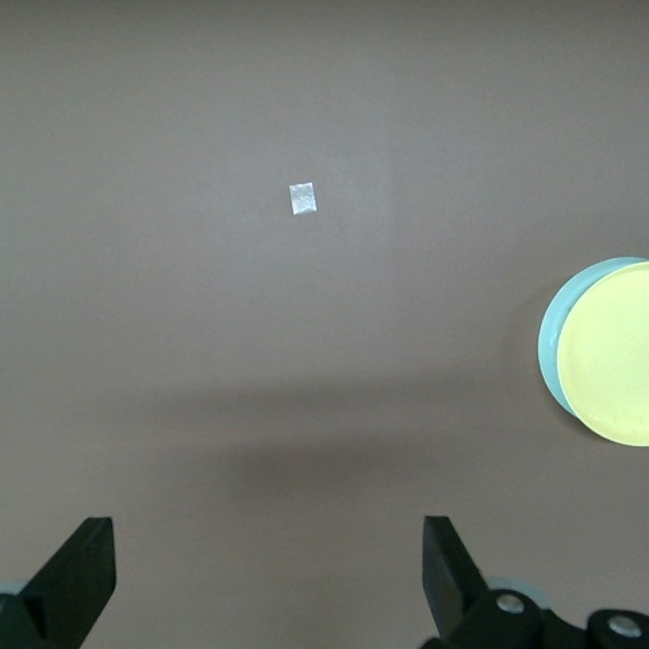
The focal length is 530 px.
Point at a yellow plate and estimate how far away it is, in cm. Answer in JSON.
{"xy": [644, 338], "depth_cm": 51.4}
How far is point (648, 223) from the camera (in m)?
0.531
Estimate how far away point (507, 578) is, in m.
0.570
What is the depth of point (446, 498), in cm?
56.3
